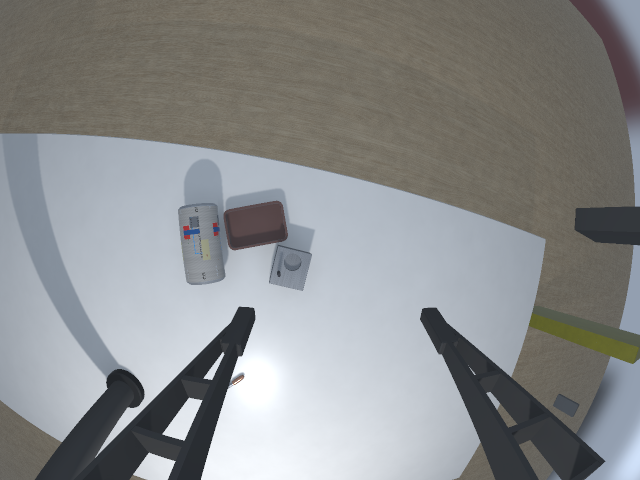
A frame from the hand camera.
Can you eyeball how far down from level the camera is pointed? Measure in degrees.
Approx. 80°
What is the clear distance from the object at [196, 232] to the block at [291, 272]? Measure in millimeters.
Approx. 72mm
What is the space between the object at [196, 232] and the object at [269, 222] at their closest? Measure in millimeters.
Approx. 8mm
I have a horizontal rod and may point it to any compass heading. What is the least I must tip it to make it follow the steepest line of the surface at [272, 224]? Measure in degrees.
Approx. 0°
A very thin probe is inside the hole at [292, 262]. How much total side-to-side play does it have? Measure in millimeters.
Approx. 28mm
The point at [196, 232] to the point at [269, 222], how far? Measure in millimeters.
Approx. 127mm
